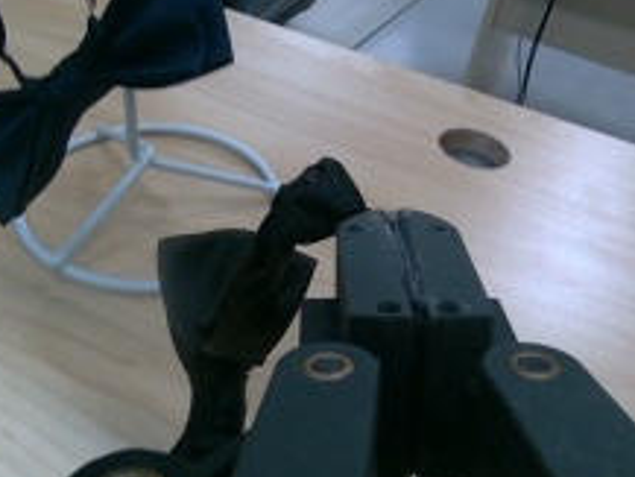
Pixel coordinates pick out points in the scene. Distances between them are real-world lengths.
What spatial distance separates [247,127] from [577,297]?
221 millimetres

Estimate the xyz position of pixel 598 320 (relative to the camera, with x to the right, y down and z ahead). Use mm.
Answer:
(142, 41, 316)

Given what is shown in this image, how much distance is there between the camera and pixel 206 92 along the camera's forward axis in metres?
0.433

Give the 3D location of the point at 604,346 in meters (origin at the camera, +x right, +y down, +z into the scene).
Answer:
(0.139, 0.052, 0.303)

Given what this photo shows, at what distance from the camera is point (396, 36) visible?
85.22 inches

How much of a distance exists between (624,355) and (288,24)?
6.505 ft

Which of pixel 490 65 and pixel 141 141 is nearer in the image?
pixel 141 141

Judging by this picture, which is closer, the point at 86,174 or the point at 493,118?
the point at 86,174

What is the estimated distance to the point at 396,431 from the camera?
8.4 centimetres

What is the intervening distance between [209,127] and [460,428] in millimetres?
343

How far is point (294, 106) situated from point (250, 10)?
4.782ft

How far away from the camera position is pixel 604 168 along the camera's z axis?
43.0 centimetres

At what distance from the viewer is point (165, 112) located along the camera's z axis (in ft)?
1.335

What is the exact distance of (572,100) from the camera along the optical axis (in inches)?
78.82

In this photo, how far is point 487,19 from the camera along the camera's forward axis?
58.55 inches

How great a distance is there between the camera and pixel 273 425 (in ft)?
0.202

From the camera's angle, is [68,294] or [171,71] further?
[68,294]
